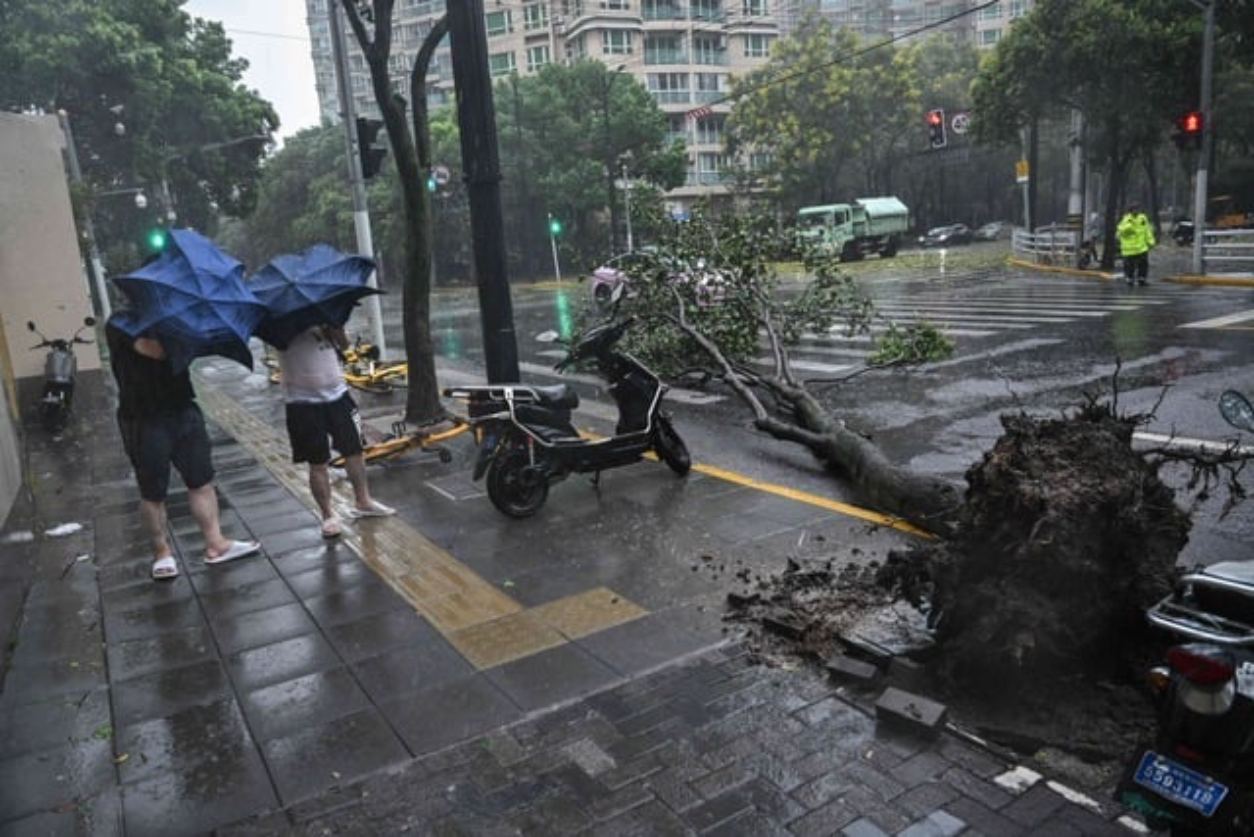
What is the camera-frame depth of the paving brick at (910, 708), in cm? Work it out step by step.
Edges: (875, 702), (945, 723)
Real size across the line of sight: about 27.9 cm
Size in the image = sqrt((945 - 875)^2 + (723 - 702)^2) = 73 px
Focal length: about 910 px
Distance from the camera = focal length * real size / size in the image = 910 * 27.9 / 73 = 347.8 cm
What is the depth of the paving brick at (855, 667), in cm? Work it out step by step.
Edges: (826, 662), (876, 676)
Real size across the line of sight: about 22.1 cm
Size in the image = sqrt((876 - 826)^2 + (676 - 662)^2) = 52 px
Distance from the camera = focal length * real size / size in the image = 910 * 22.1 / 52 = 386.8 cm
